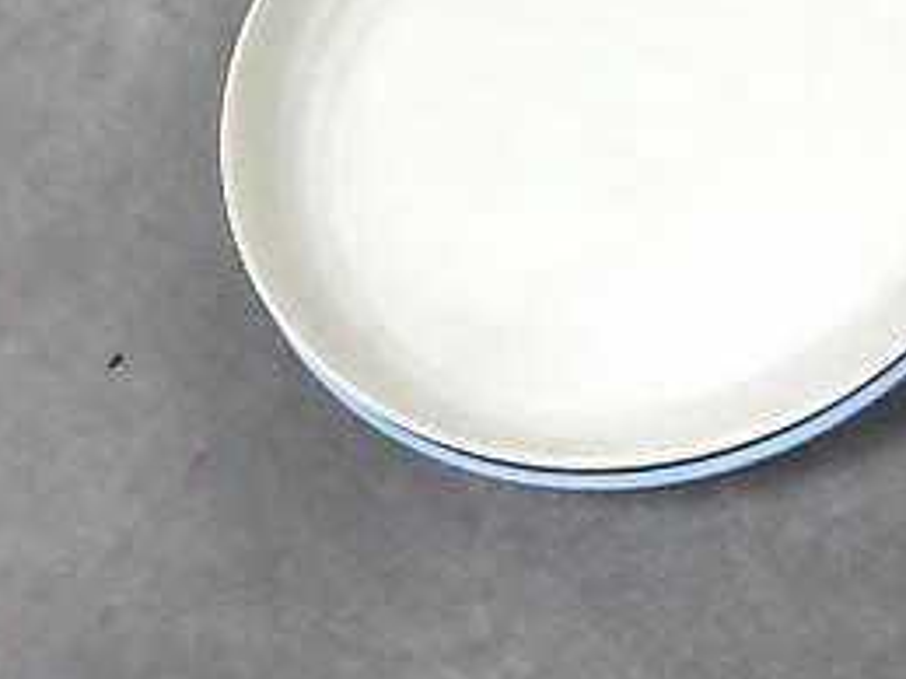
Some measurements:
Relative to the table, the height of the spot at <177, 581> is 0 centimeters.
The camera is 36 centimeters above the table.
